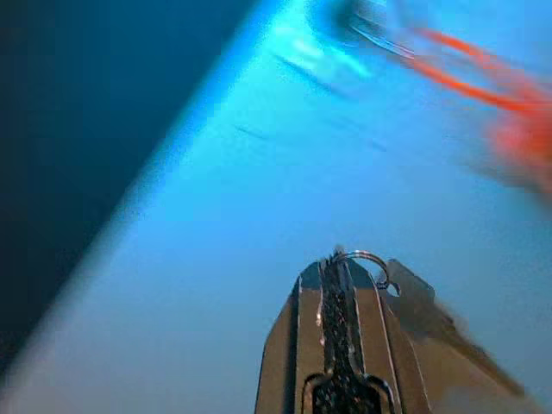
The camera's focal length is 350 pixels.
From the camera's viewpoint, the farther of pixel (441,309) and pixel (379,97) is pixel (379,97).
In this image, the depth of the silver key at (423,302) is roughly 11 cm.
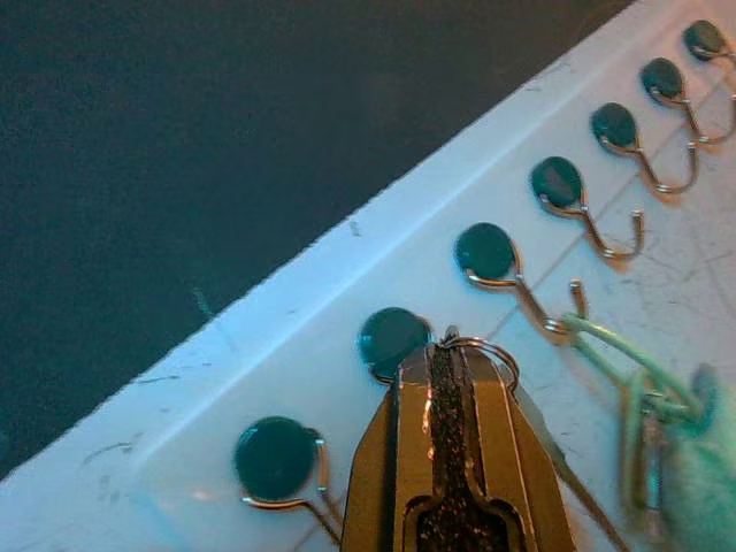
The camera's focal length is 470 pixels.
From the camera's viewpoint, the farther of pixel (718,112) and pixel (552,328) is pixel (718,112).
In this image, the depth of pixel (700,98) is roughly 20 cm.
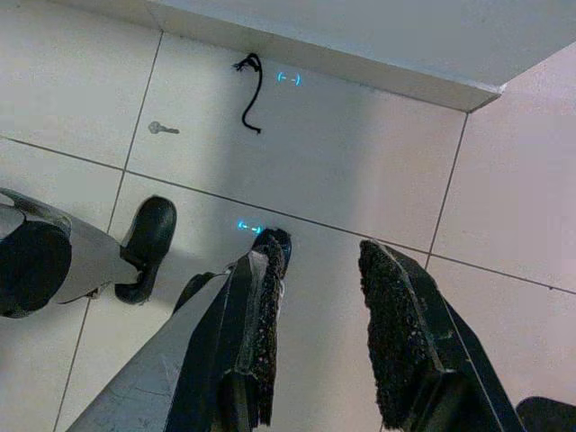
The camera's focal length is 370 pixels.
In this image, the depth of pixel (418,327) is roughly 7 cm.
